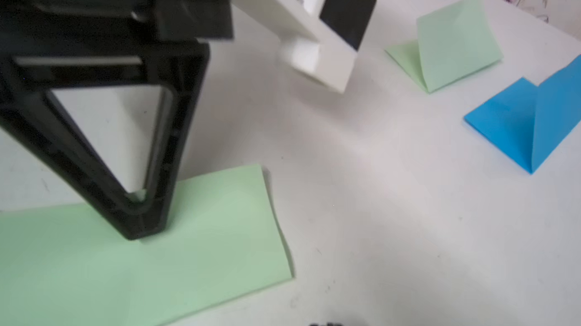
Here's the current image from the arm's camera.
The z-distance from the camera to the folded green paper is 0.247 m.
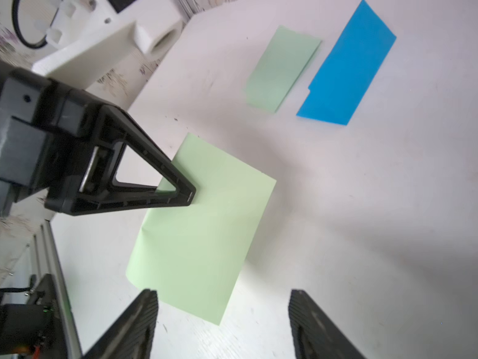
The z-distance from the camera to the folded pale green paper @ column 282, row 68 is 0.296 m.
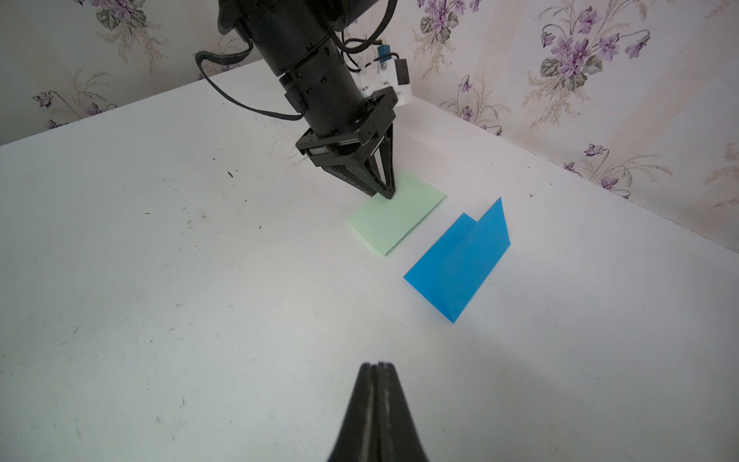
The z-distance from the camera to the blue folded paper is 0.241 m.
